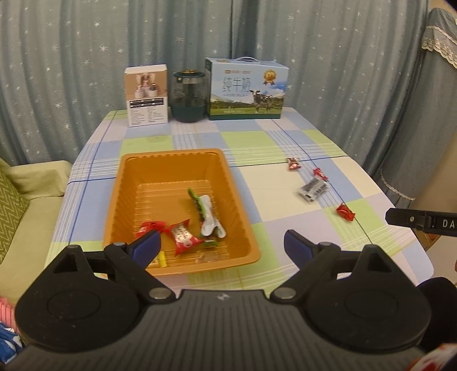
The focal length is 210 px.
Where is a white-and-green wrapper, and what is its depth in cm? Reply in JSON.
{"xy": [206, 213], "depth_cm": 36.6}
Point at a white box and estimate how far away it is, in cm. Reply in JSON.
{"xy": [146, 95], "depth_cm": 59.9}
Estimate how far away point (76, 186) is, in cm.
41.8
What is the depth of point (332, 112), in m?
1.11
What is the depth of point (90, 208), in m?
0.38
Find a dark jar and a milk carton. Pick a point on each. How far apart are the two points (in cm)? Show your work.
Dark jar: at (188, 96), depth ≈ 62.8 cm
Milk carton: at (245, 88), depth ≈ 66.9 cm
Difference across the image ≈ 18.9 cm
Depth difference = 66.9 − 62.8 = 4.1 cm
Total distance = √(difference across the image² + depth difference²) = √(18.9² + 4.1²) = 19.3 cm
